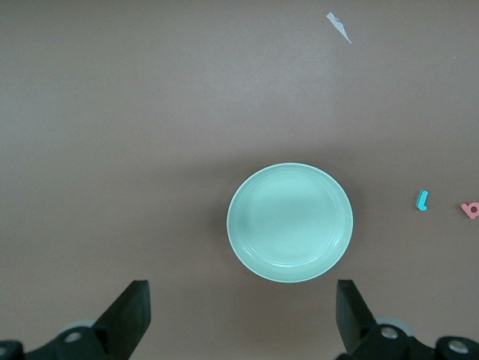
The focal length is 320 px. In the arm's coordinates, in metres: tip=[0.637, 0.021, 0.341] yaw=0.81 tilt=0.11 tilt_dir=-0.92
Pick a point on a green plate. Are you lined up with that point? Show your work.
Green plate: at (289, 217)
Spot straight below the gripper: (261, 163)
Offset right in the image ≈ 0.045 m
Offset up in the image ≈ -0.087 m
Image right, in the arm's axes = (cos(yaw), sin(yaw)) = (cos(0.81), sin(0.81)) = (0.689, 0.724)
Image up, in the arm's axes = (-sin(yaw), cos(yaw)) = (-0.724, 0.689)
Move = offset right × image right + offset up × image up = 0.045 × (0.689, 0.724) + (-0.087) × (-0.724, 0.689) = (0.094, -0.027) m
Target = tip + move = (0.637, 0.021) + (0.094, -0.027) = (0.731, -0.006) m
Distance to move = √(0.094² + (-0.027)²) = 0.098 m
Lined up (within 0.02 m)? 0.098 ≥ 0.02, so no
